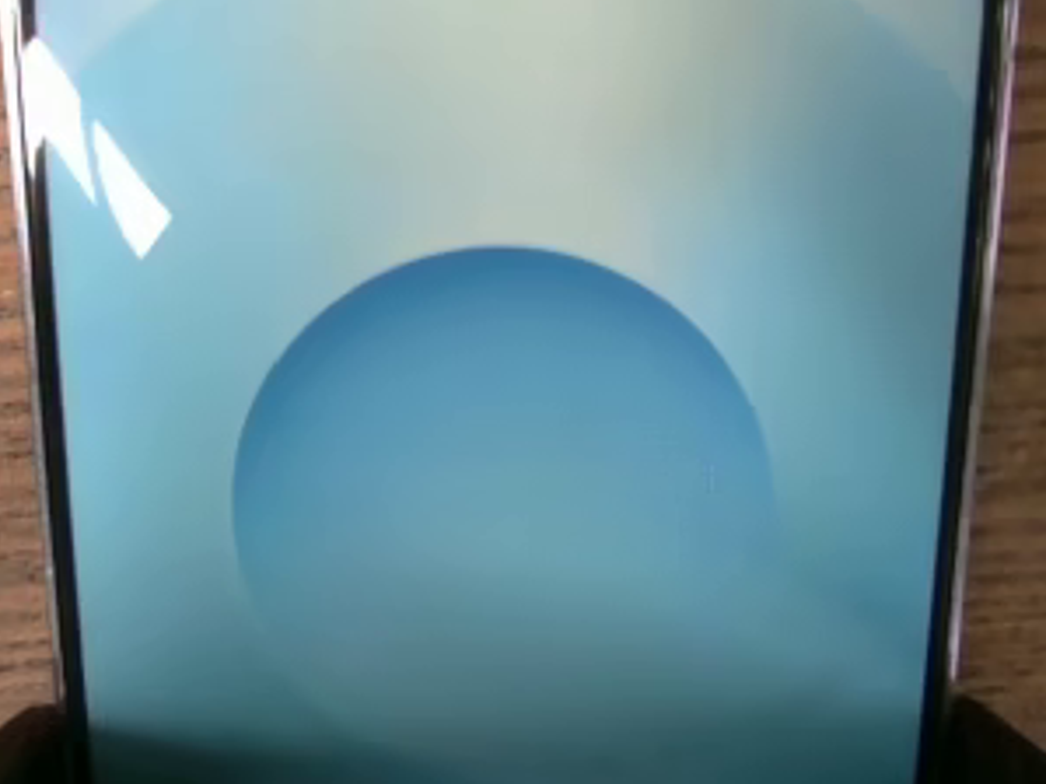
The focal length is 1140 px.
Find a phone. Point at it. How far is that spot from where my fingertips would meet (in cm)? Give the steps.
Where the fingertips would meet: at (492, 768), depth ≈ 9.5 cm
Phone: at (512, 148), depth ≈ 8.2 cm
Forward = object depth − fingertip depth = 8.2 − 9.5 = -1.3 cm
Right of the fingertips ≈ 0.2 cm
Down from the fingertips ≈ -4.9 cm
Total distance = √(forward² + right² + down²) = √((-1.3)² + 0.2² + (-4.9)²) = 5.1 cm
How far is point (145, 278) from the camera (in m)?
0.084
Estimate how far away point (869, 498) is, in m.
0.087
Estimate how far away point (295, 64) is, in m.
0.081
